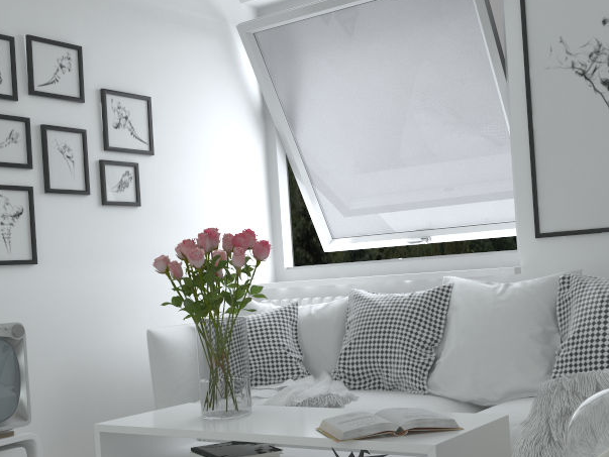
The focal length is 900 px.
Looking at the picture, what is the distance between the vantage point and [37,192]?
3558 mm

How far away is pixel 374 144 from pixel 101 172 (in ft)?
4.75

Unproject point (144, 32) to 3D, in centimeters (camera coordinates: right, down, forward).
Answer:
(-73, -89, 414)

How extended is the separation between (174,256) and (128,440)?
1.39m

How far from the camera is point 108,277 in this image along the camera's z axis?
382 centimetres

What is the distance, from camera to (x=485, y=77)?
4122 mm

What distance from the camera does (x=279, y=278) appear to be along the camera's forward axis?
477 centimetres

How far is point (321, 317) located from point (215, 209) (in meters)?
0.87

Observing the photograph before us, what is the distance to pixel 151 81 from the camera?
4.15m

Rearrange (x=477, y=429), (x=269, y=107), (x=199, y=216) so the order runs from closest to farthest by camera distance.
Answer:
1. (x=477, y=429)
2. (x=199, y=216)
3. (x=269, y=107)

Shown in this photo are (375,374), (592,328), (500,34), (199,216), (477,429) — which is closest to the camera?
(477,429)

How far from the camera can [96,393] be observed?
3.70 m

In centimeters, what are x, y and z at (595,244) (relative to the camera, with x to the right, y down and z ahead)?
(119, 7, 367)

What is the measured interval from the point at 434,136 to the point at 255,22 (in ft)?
3.48

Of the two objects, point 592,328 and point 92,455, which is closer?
point 592,328

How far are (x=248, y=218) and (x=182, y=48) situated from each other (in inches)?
35.9

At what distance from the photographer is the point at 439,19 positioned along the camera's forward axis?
4.09 metres

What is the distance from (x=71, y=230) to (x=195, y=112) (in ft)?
3.27

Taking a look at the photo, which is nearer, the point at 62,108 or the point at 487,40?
the point at 62,108

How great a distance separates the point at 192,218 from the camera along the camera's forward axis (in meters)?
4.29

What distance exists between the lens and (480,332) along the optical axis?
337 centimetres

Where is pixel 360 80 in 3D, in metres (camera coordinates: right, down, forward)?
(0.27, -0.72, 4.44)

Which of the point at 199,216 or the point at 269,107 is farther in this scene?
the point at 269,107
